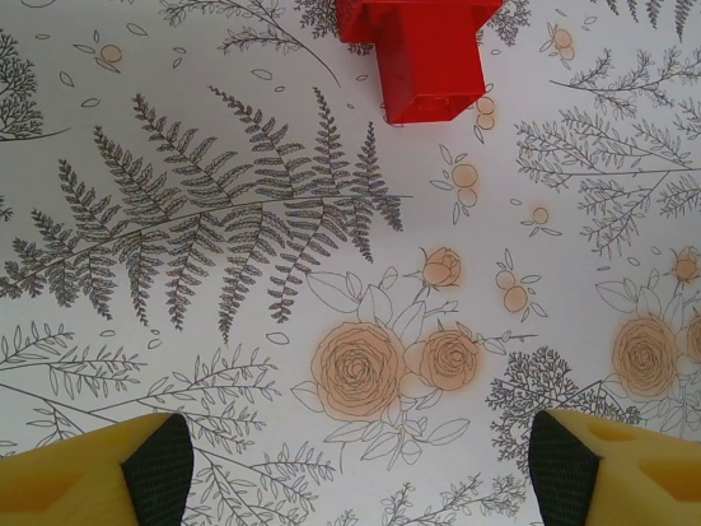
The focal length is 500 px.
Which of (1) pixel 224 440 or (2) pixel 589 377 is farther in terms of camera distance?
(2) pixel 589 377

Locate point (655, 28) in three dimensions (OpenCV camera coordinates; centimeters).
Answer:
(16.8, -12.9, 26.7)

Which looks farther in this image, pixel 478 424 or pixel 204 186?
pixel 478 424

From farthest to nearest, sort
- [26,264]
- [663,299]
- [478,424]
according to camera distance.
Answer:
[663,299]
[478,424]
[26,264]

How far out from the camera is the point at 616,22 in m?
0.260

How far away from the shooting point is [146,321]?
0.612ft

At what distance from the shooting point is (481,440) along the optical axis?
8.56 inches

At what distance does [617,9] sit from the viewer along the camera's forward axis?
0.261m

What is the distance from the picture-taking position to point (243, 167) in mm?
201

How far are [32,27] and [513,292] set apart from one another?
22.6cm

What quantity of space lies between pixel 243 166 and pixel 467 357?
4.97 inches

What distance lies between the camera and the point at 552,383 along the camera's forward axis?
0.752ft

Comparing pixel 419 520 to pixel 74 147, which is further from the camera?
pixel 419 520

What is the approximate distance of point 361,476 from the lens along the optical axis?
0.664 feet

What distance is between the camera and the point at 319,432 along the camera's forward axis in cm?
20.0

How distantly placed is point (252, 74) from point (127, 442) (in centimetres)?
16.6

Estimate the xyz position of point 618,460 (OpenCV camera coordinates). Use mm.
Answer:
(38, 28, 69)

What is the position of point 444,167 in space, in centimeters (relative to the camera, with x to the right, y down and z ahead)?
(4.3, -4.3, 22.5)

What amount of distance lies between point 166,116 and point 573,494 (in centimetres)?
18.5

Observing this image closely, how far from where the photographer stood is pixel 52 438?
0.574 feet

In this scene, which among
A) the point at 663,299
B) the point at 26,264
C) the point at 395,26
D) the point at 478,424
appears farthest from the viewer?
the point at 663,299

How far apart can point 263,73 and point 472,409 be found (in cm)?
17.0

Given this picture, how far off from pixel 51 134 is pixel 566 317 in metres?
0.233
